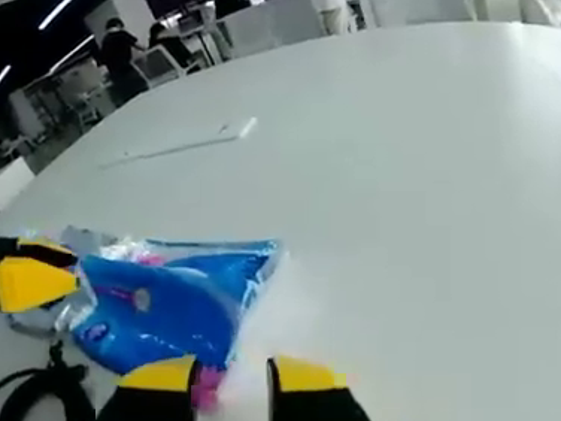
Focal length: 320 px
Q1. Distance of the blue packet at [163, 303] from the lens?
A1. Roughly 6.5 inches.

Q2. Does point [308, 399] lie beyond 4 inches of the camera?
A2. Nope.

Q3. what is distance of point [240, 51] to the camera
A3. Roughly 53.6 inches.

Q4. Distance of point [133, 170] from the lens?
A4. Roughly 16.2 inches.

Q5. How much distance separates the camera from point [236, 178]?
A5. Roughly 11.7 inches.

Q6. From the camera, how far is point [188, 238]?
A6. Roughly 9.6 inches.

